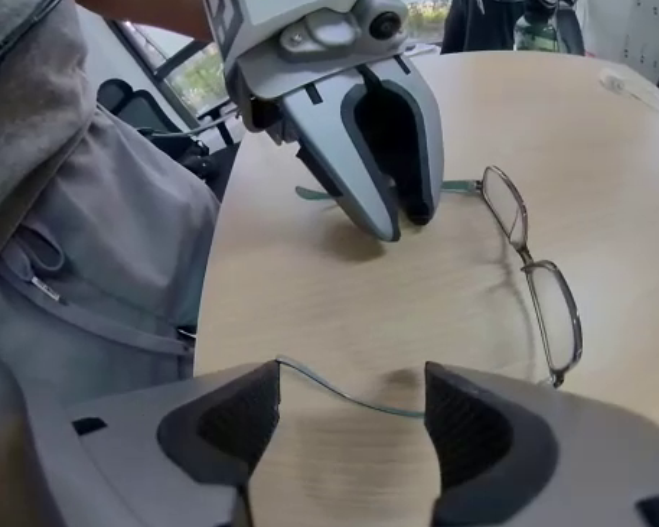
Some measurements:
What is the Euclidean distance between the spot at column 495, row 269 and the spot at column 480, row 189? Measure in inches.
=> 2.6 inches
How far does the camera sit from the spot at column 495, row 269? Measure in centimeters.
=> 11.4 centimeters
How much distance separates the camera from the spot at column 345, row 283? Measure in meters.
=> 0.147 meters
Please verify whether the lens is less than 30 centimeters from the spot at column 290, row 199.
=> yes
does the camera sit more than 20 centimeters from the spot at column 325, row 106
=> no
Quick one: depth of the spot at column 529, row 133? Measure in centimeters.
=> 14.0 centimeters
